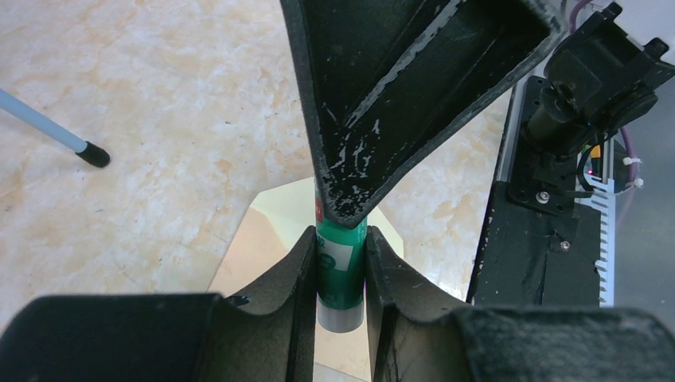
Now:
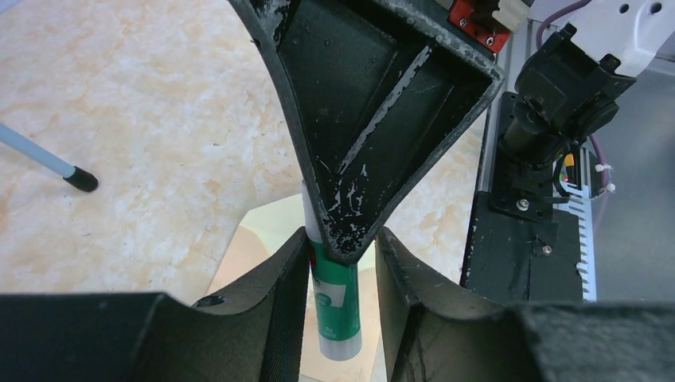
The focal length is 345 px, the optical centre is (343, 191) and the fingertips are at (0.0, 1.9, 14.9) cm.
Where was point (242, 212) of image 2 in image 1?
[253, 194]
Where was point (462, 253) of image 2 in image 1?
[476, 245]
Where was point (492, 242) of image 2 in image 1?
[508, 234]
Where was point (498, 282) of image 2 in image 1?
[512, 276]
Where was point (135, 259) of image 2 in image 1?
[146, 237]
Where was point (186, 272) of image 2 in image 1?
[196, 252]
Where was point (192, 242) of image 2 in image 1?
[202, 222]
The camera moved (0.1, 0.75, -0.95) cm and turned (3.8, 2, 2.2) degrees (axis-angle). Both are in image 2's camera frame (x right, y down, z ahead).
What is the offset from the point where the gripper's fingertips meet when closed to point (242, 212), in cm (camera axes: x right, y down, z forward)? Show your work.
Same point in image 1: (253, 194)
Lens distortion: small
Corrected for the turn = (253, 194) rotated by (-3.8, -2, -2.2) degrees = (240, 221)
Shift in y = 221 - 212 = 9 px, too small to triangulate
Depth by eye ≈ 36.1 cm
Right of the camera = (x - centre x) * depth / focal length = (242 - 343) * 36.1 / 345 = -10.6 cm
Down from the camera = (y - centre y) * depth / focal length = (212 - 191) * 36.1 / 345 = 2.2 cm
Offset = (right, down, depth) - fingertips = (-10.6, 2.2, 36.1) - (0.0, 1.9, 14.9) = (-10.6, 0.3, 21.2) cm
Between the fingers? no
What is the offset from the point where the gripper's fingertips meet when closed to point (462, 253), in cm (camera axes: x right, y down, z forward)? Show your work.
Same point in image 1: (476, 245)
Lens distortion: small, but the shift is too small to rely on once the turn is undone
Depth by eye ≈ 35.7 cm
Right of the camera ≈ 12.5 cm
Down from the camera ≈ 6.5 cm
Offset = (right, down, depth) - fingertips = (12.5, 6.5, 35.7) - (0.0, 1.9, 14.9) = (12.5, 4.6, 20.8) cm
Between the fingers? no
